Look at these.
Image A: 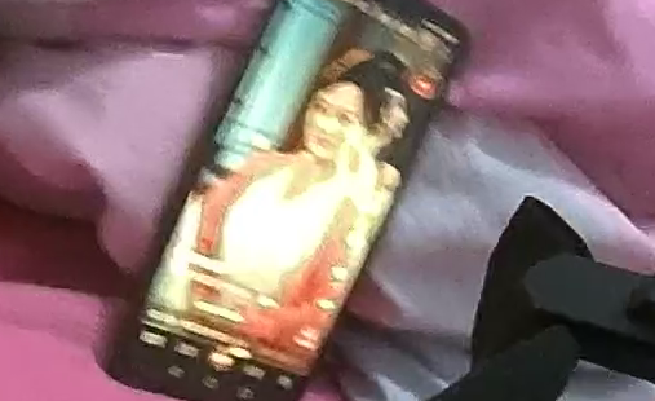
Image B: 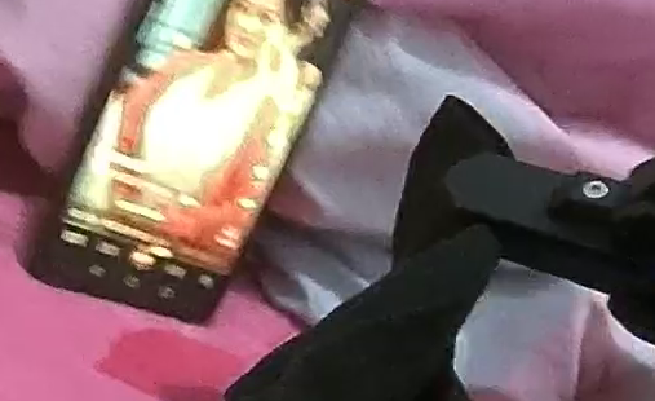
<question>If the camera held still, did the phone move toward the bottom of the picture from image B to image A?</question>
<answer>yes</answer>
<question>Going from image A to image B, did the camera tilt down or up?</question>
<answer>down</answer>
